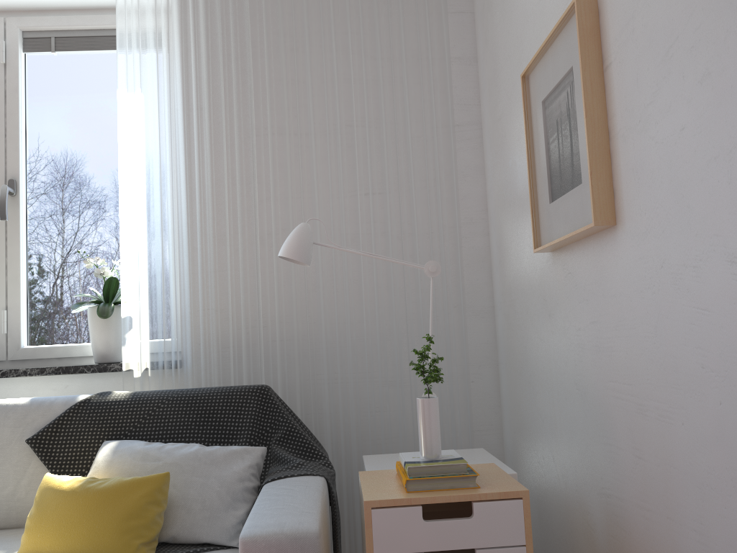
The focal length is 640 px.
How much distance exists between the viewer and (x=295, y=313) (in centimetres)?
239

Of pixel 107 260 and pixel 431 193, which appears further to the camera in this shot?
pixel 107 260

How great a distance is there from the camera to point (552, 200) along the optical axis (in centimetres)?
166

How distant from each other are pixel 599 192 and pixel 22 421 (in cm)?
183

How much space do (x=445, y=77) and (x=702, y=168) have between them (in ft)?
5.10

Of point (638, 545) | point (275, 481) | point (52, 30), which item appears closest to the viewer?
point (638, 545)

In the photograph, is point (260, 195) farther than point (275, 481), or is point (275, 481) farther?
point (260, 195)

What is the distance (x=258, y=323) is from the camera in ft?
7.74

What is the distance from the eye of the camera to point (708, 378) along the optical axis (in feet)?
3.53

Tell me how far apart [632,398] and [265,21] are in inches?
76.1

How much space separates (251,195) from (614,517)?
5.31ft

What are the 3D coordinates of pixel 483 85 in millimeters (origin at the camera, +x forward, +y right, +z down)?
(2497, 449, -791)

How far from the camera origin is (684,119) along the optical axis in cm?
111

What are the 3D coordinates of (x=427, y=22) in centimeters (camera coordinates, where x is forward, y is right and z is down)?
(250, 23, -104)

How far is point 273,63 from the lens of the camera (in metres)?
2.44

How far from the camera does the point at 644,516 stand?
1.33 m

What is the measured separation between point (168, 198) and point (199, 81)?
18.0 inches

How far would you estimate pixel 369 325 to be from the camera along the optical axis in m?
2.39

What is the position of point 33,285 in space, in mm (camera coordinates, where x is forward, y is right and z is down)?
(2656, -1394, -9)

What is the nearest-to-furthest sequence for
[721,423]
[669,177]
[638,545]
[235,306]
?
[721,423]
[669,177]
[638,545]
[235,306]

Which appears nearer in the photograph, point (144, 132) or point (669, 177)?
point (669, 177)

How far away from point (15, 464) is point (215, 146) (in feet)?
4.15

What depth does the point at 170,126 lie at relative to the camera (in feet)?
7.86
